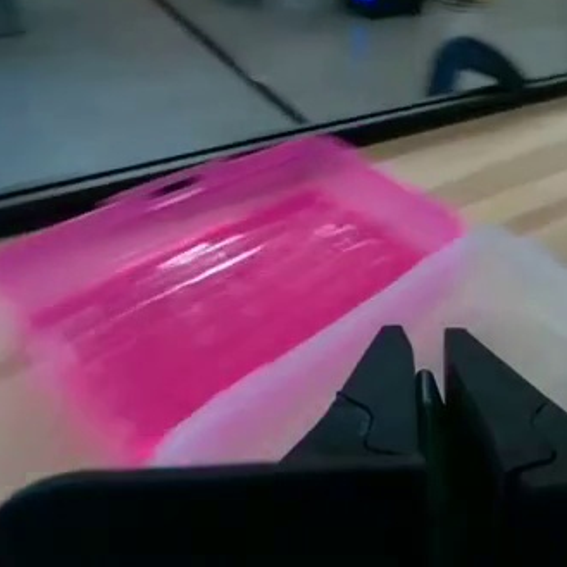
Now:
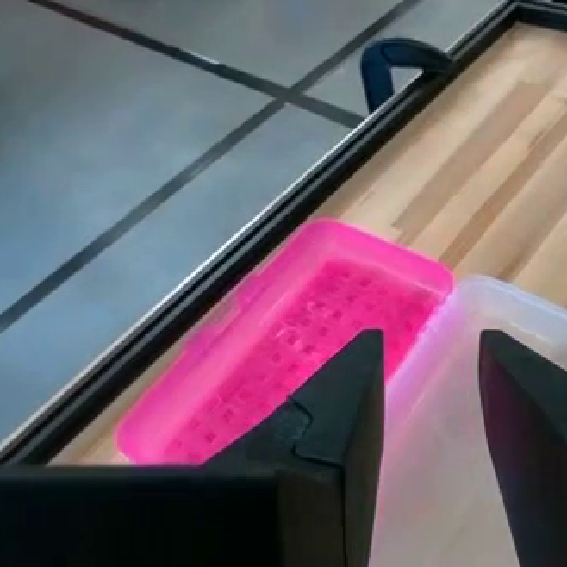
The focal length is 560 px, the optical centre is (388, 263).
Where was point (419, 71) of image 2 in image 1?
[492, 81]
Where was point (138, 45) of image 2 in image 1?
[195, 38]
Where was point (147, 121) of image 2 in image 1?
[171, 102]
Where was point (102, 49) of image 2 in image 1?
[159, 27]
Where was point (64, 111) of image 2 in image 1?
[97, 62]
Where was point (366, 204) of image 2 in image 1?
[392, 169]
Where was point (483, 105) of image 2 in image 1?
[544, 136]
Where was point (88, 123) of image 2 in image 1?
[114, 81]
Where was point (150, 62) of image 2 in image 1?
[199, 56]
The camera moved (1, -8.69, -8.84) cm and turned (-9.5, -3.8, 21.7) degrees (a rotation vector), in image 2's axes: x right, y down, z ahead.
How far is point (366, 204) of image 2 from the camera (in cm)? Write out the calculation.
Same point in image 1: (392, 169)
Lens distortion: small
Without the rotation = (392, 169) rotated by (9.5, 3.8, -21.7) degrees = (375, 70)
Shift in y = 70 - 204 = -134 px
Pixels from centre = 70 - 263 = -193 px
Depth = (focal length * move down - pixels from centre * move ahead) / shift = (560 * (-8.69) - (-193) * (-8.84)) / (-134) = (-4866.4 - 1706.12) / (-134) = -6572.52 / (-134) = 49.0 cm
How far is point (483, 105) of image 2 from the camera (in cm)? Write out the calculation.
Same point in image 1: (544, 136)
Lens distortion: small
Without the rotation = (544, 136) rotated by (9.5, 3.8, -21.7) degrees = (514, -29)
Shift in y = -29 - 105 = -134 px
Pixels from centre = -29 - 263 = -292 px
Depth = (focal length * move down - pixels from centre * move ahead) / shift = (560 * (-8.69) - (-292) * (-8.84)) / (-134) = (-4866.4 - 2581.28) / (-134) = -7447.68 / (-134) = 55.6 cm
